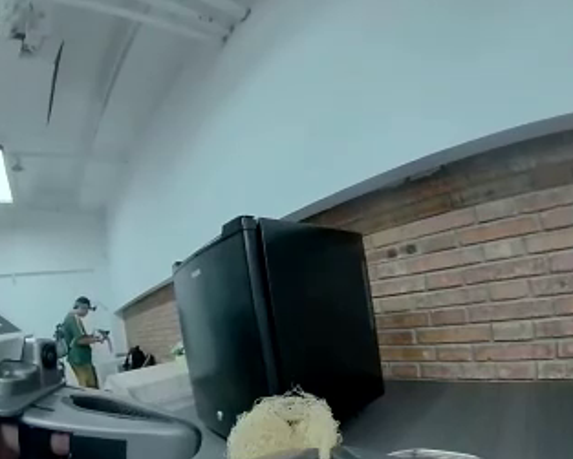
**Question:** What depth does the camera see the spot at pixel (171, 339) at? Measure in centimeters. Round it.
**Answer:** 226 cm.

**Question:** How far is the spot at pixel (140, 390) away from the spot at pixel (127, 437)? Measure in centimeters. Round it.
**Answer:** 161 cm.

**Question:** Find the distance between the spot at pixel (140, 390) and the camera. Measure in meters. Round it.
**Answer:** 1.31 m.

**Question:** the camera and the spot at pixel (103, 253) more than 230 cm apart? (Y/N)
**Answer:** Y.

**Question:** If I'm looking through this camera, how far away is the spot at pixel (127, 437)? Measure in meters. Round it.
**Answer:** 0.12 m.

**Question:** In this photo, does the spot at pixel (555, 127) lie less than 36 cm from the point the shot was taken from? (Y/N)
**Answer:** N.

